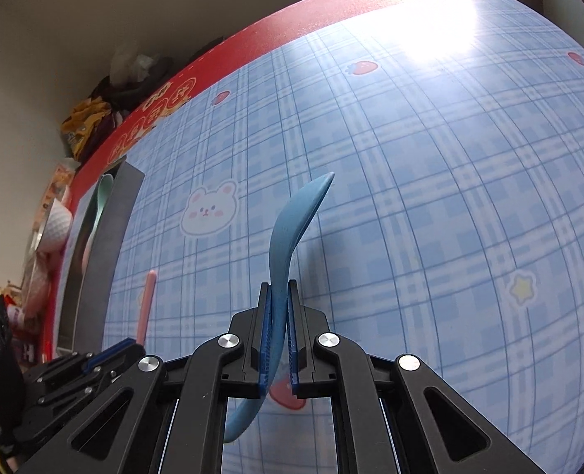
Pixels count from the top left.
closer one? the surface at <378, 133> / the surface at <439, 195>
The surface at <439, 195>.
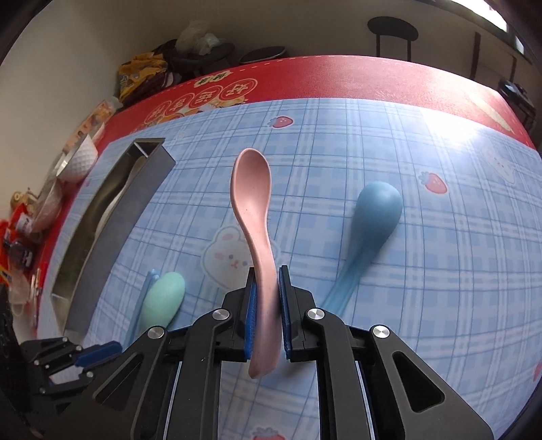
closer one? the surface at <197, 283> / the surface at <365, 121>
The surface at <197, 283>.
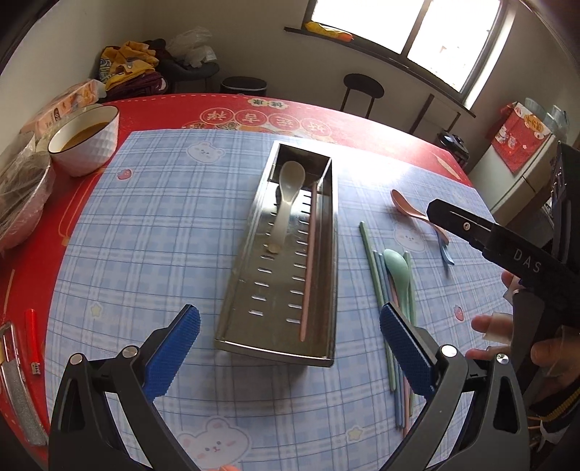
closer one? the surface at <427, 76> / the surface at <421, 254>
The surface at <421, 254>.
